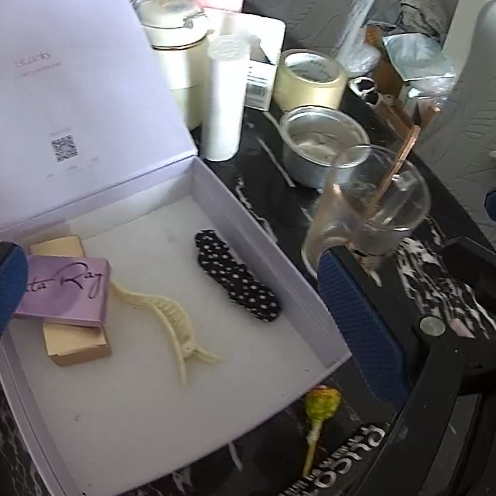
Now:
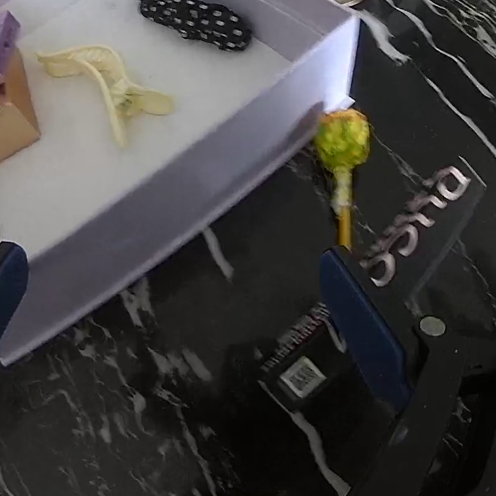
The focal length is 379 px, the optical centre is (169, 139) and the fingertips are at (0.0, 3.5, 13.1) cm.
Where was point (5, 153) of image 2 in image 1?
[81, 360]
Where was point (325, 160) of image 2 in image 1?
[309, 415]
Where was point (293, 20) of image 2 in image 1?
[310, 317]
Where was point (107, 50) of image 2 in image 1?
[177, 307]
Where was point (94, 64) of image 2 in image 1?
[165, 314]
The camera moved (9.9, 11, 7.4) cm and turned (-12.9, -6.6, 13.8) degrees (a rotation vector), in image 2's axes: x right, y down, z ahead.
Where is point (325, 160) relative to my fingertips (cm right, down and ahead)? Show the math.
Match in image 1: (309, 415)
Lens distortion: too large to triangulate
Depth by eye ≈ 15.5 cm
Right of the camera ≈ 6.8 cm
Down from the camera ≈ 0.9 cm
Offset = (right, down, depth) − fingertips = (6.8, 0.9, 15.5) − (0.0, 3.5, 13.1) = (6.8, -2.6, 2.4) cm
Between the fingers? no
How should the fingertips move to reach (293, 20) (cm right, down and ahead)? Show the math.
Match in image 1: (310, 317)
Lens distortion: too large to triangulate
Depth by eye ≈ 17.9 cm
Right of the camera ≈ 6.4 cm
Down from the camera ≈ -6.1 cm
Offset = (right, down, depth) − fingertips = (6.4, -6.1, 17.9) − (0.0, 3.5, 13.1) = (6.4, -9.6, 4.8) cm
Between the fingers? no
